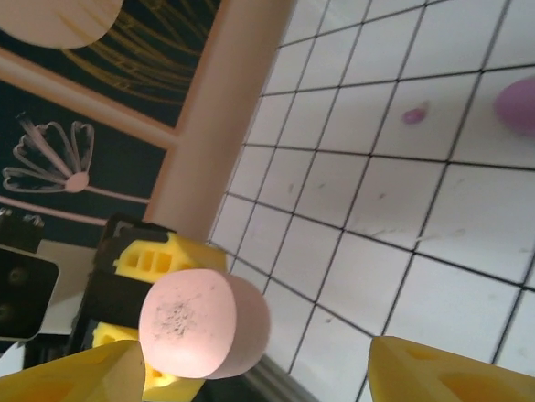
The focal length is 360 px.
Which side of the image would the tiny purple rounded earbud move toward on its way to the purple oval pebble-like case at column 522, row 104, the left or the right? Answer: right
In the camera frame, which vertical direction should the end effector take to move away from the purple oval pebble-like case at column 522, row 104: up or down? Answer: down
